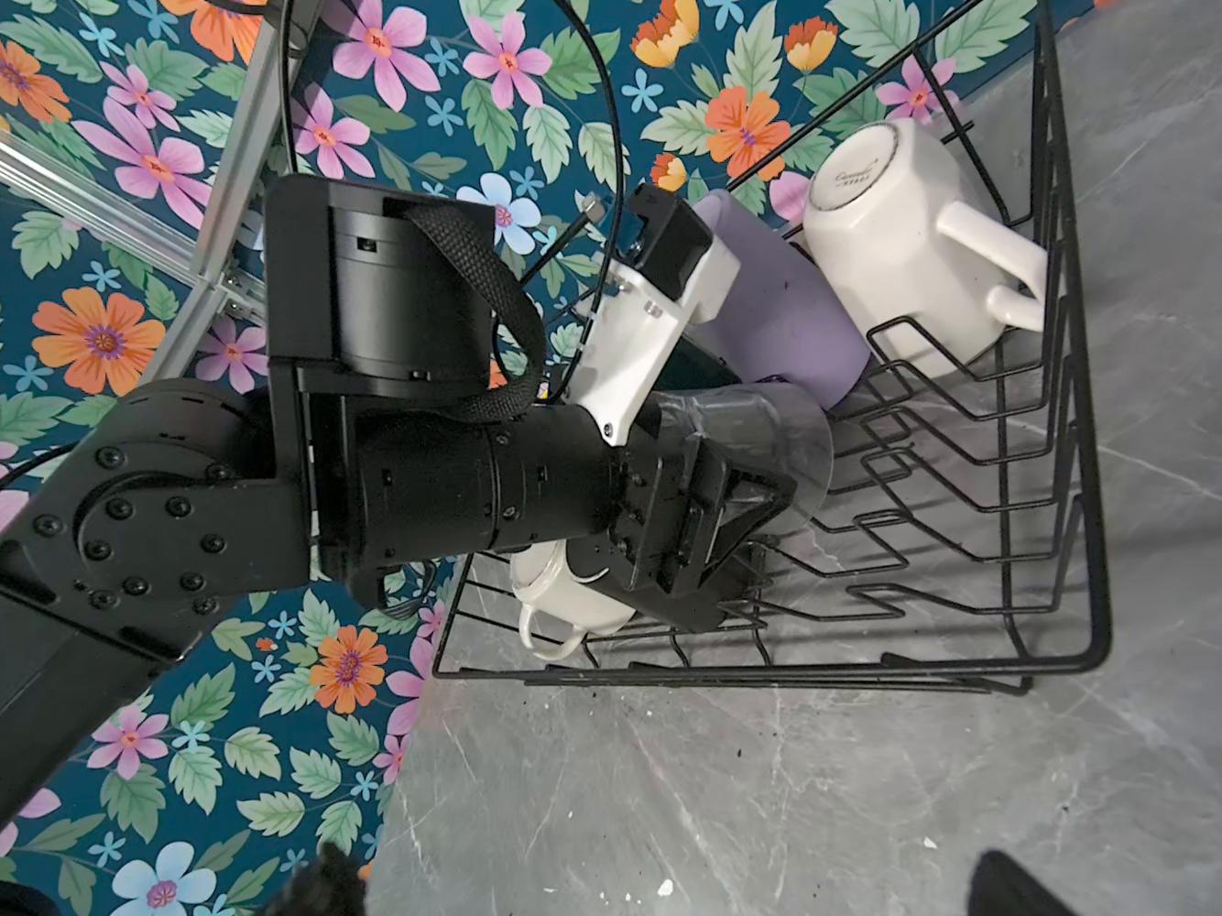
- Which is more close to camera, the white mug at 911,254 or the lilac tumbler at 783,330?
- the white mug
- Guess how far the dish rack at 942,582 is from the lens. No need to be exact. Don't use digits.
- thirty-three centimetres
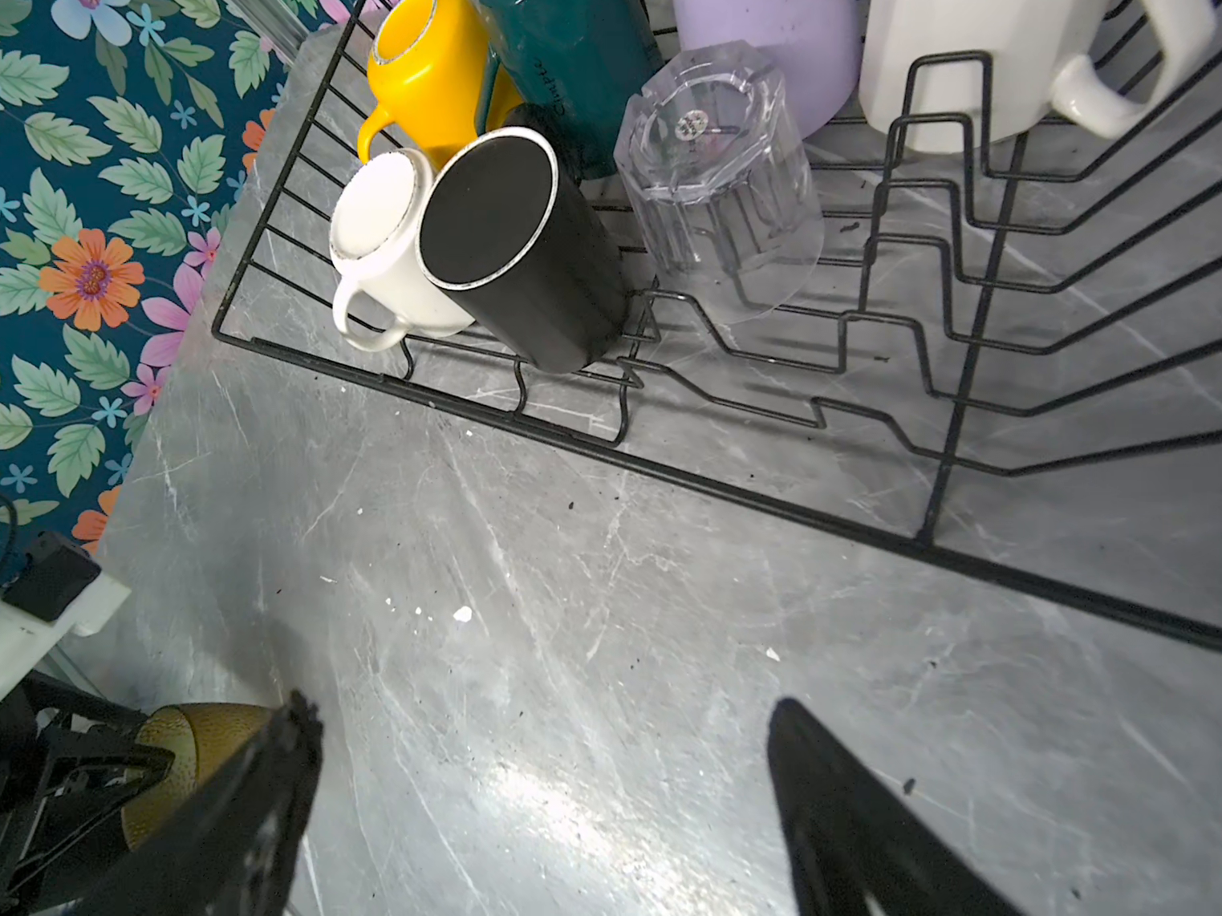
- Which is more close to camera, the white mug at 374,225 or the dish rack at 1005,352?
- the dish rack
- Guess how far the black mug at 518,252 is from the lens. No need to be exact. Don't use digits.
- twenty-three centimetres
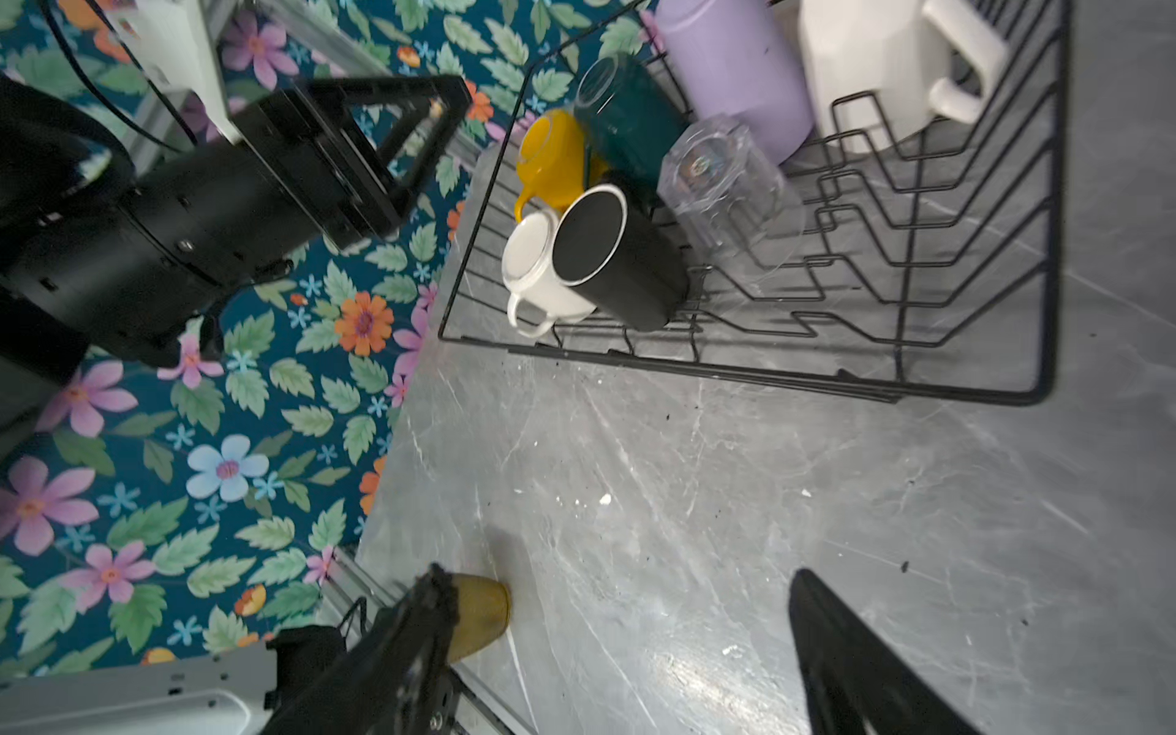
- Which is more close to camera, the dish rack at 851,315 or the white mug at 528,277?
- the dish rack
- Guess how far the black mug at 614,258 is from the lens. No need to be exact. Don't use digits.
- twenty-nine centimetres
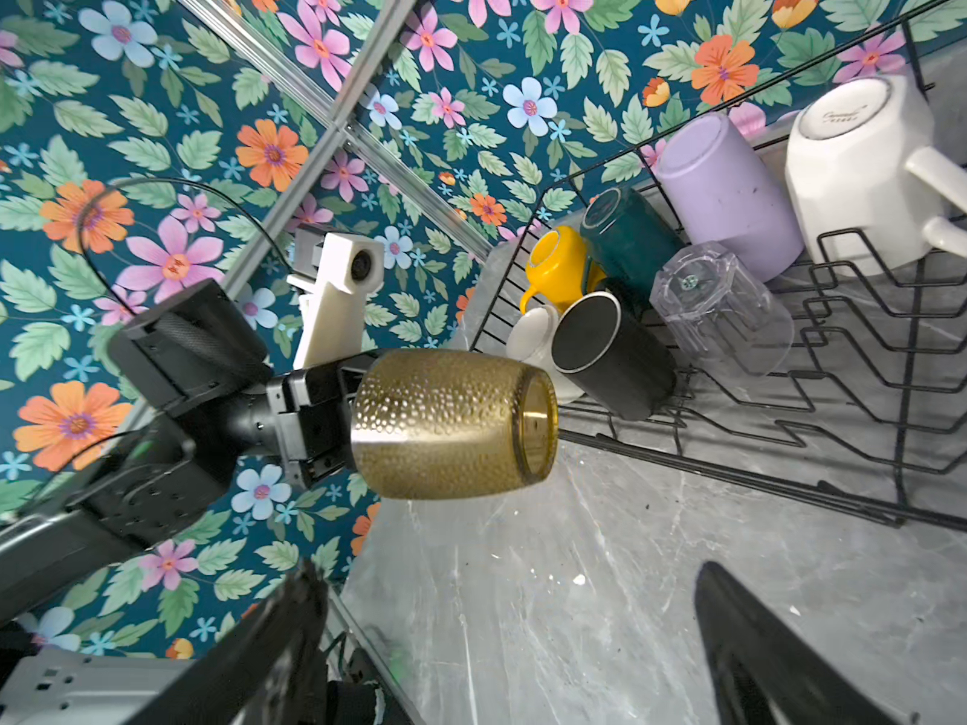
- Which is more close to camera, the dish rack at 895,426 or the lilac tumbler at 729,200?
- the dish rack
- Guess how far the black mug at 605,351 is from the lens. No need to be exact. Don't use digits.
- thirty-three centimetres
